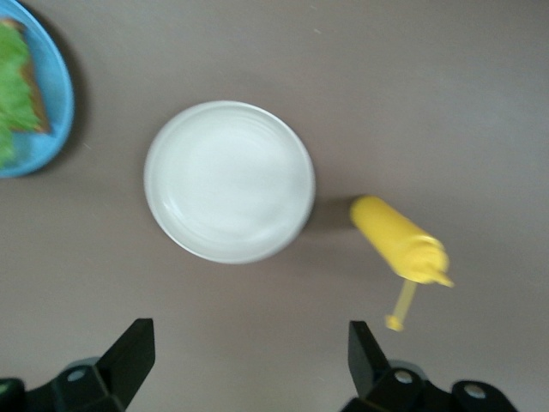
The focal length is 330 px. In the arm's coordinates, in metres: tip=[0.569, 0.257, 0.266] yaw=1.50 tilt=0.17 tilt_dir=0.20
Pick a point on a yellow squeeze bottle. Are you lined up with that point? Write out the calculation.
Yellow squeeze bottle: at (416, 257)
Where the gripper would land: (255, 196)
Offset right in the image ≈ 0.149 m
Offset up in the image ≈ -0.030 m
Image right, in the arm's axes = (cos(yaw), sin(yaw)) = (cos(1.50), sin(1.50)) = (0.071, 0.997)
Image up, in the arm's axes = (-sin(yaw), cos(yaw)) = (-0.997, 0.071)
Move = offset right * image right + offset up * image up = 0.149 * (0.071, 0.997) + (-0.030) * (-0.997, 0.071) = (0.040, 0.146) m
New position = tip + move = (0.569, 0.257) + (0.040, 0.146) = (0.609, 0.403) m
Distance to move = sqrt(0.040^2 + 0.146^2) = 0.151 m
Lined up (within 0.02 m)? 0.151 >= 0.02, so no
